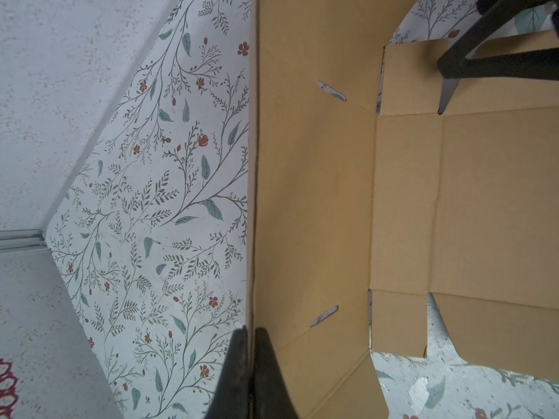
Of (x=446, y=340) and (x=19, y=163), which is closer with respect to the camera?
(x=446, y=340)

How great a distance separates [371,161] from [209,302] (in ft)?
0.82

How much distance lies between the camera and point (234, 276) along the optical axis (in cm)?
29.2

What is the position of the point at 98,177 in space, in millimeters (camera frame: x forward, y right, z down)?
(374, -315, -53)

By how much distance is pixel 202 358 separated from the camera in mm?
310

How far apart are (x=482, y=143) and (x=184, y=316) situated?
14.41 inches

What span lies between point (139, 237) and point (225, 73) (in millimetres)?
258

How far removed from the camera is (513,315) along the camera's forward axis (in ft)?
0.65

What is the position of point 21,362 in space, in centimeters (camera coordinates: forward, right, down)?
(34.9, -43.4, 24.3)

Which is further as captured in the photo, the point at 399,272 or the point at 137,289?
the point at 137,289

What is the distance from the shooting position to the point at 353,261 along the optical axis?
0.19 m

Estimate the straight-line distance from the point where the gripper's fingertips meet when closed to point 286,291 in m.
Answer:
0.03

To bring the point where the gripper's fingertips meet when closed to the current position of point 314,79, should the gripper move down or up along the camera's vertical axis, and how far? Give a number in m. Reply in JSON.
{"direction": "up", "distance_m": 0.119}

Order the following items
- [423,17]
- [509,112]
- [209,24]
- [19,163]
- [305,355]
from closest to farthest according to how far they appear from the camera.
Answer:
[305,355] → [509,112] → [423,17] → [209,24] → [19,163]

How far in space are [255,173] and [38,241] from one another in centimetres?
62.4

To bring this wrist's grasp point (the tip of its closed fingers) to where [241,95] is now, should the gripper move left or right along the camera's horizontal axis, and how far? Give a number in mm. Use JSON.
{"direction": "left", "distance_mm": 37}

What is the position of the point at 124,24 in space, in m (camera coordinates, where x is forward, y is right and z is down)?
(0.317, -0.226, -0.254)

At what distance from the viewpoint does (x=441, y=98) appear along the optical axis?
0.678 feet

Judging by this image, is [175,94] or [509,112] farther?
[175,94]

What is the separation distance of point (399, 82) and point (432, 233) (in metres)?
0.12

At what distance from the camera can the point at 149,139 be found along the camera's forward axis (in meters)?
0.33

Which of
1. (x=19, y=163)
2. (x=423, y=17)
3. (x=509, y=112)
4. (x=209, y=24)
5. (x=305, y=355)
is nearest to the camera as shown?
(x=305, y=355)

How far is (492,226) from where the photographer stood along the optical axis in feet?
0.65

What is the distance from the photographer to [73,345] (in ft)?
1.35

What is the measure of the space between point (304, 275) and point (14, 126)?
46.1 centimetres

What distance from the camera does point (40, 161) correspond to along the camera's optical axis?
1.173 ft

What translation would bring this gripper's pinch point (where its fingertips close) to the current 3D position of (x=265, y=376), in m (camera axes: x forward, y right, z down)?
(-0.027, 0.007, -0.005)
